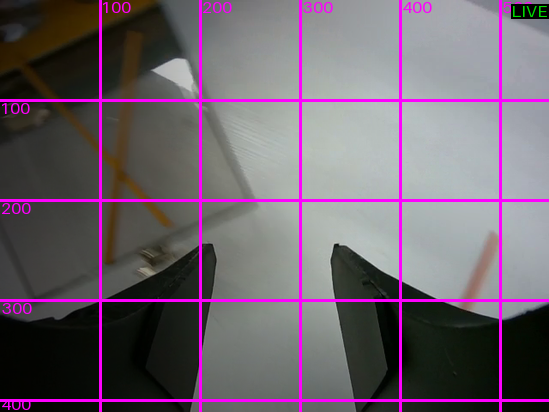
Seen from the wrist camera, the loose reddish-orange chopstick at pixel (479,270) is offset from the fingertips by 0.213 m to the right.
